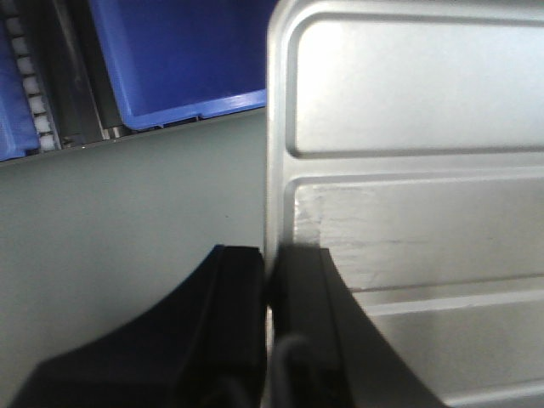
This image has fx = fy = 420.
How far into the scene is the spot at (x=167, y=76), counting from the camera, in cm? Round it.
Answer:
76 cm.
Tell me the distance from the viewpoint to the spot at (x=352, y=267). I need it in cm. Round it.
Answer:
14 cm.
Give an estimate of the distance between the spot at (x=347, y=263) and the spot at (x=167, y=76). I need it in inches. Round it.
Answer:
27 in.
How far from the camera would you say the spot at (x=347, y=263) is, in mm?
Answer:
136 mm.
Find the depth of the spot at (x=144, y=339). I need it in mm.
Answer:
70 mm.
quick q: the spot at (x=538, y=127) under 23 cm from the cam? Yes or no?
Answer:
Yes.
